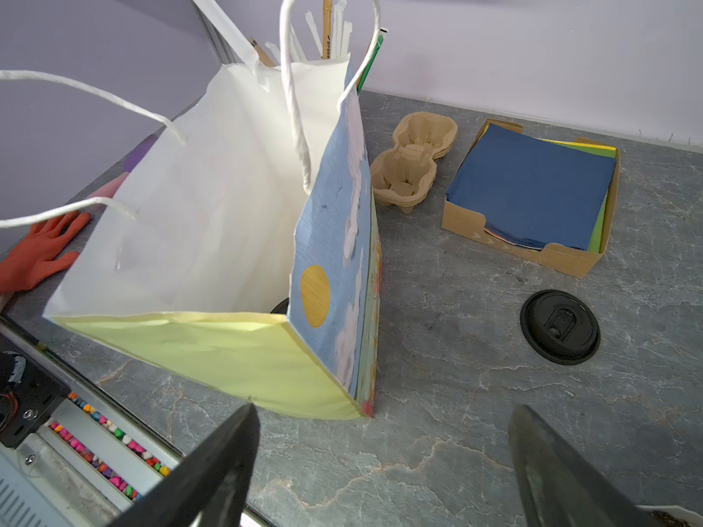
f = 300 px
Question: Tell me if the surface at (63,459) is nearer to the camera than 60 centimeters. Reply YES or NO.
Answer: YES

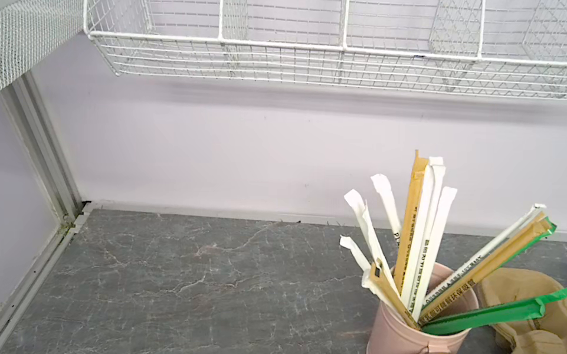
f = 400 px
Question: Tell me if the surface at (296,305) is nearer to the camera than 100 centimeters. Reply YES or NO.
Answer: YES

